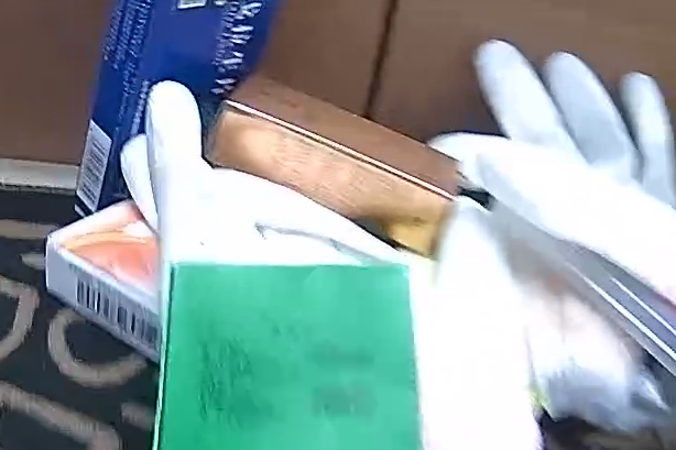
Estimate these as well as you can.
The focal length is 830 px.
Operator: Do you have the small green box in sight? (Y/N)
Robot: Y
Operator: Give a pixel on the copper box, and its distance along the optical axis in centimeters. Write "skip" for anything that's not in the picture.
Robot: 334,167, 26.1 cm
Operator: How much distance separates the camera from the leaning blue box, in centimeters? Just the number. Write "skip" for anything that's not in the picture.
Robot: 24.8
